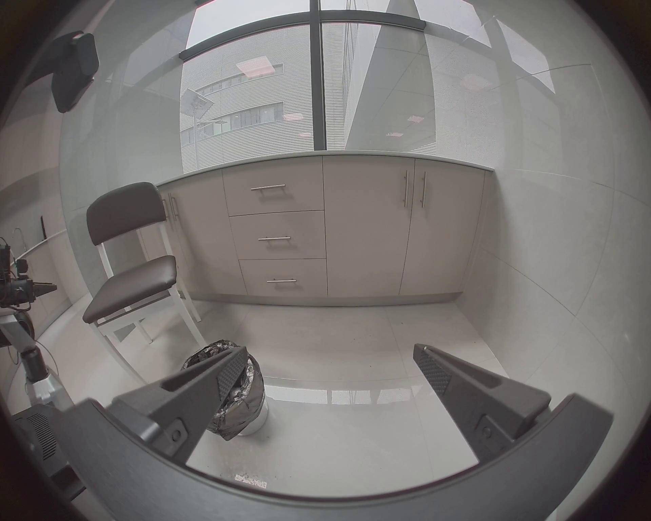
The distance from the camera to the spot at <221, 133> minus the distance to the spot at <201, 355> comes out to 60.9 centimetres.
The distance from the camera to the spot at <403, 298> minus the distance to the spot at <394, 406> comes out to 48.0 centimetres.
The distance from the camera to the spot at <321, 229> minus the distance to the spot at <209, 348> comes out to 30.6 centimetres.
The spot at <219, 307> is at a depth of 100.3 centimetres.
The segment joining the spot at <219, 307> and the spot at <221, 133> has a length of 128.2 centimetres.
